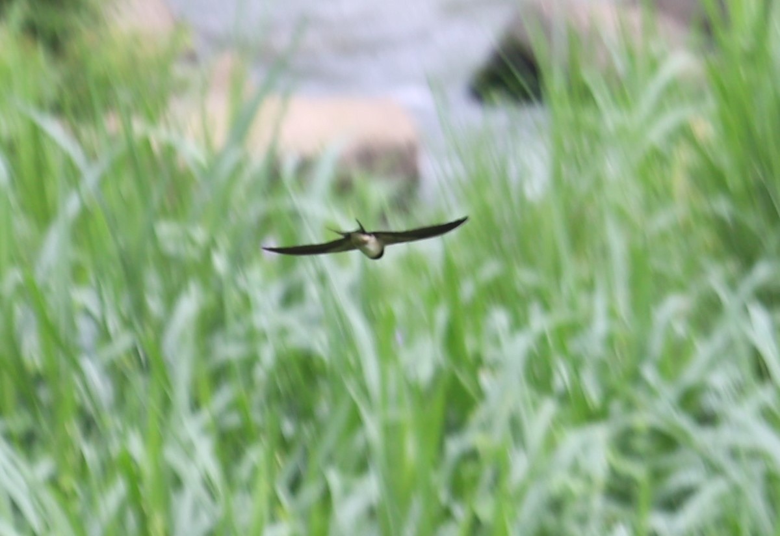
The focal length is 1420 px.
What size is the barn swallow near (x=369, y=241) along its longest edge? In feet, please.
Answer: 1.0 ft.
